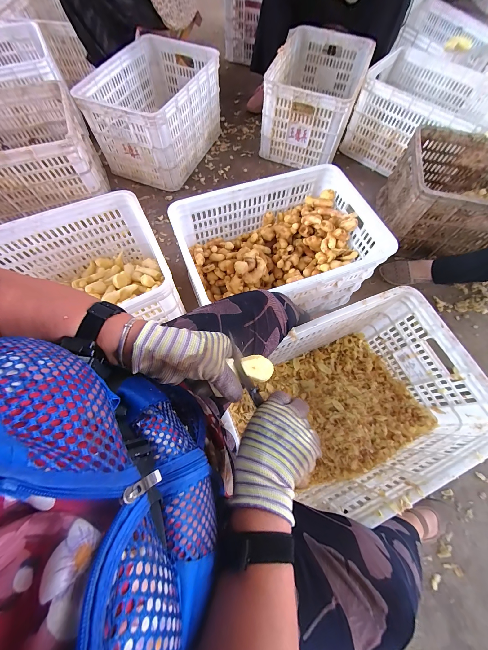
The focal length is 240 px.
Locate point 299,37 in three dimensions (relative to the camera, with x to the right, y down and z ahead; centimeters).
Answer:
(25.3, -131.5, 111.5)

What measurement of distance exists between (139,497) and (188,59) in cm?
155.1

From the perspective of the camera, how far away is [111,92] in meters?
0.946

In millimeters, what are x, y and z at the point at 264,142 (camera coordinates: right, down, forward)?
(94, -822, 1098)

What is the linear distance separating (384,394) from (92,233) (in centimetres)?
96.2

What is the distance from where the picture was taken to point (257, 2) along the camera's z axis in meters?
1.299

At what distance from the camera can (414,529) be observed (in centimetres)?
52.6

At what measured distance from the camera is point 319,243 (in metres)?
0.777

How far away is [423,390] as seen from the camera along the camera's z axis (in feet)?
2.096

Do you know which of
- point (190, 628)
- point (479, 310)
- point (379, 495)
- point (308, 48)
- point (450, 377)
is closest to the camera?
point (190, 628)

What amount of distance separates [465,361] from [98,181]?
1.237 m

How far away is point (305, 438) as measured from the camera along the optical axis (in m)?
0.280

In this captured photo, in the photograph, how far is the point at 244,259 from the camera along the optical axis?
0.732 meters

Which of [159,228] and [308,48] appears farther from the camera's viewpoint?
[308,48]

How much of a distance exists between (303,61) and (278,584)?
181.6 centimetres

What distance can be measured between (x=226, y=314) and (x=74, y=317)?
0.751 ft

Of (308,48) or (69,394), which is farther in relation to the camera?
(308,48)

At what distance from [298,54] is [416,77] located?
1.830 feet

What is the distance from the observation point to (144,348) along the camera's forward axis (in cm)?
25.8

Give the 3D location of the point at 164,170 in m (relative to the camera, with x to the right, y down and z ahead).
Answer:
(-0.313, -0.610, 0.962)

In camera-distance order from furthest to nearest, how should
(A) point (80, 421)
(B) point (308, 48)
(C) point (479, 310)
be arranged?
(B) point (308, 48), (C) point (479, 310), (A) point (80, 421)

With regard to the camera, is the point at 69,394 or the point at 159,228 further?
the point at 159,228

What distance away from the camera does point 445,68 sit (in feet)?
3.419
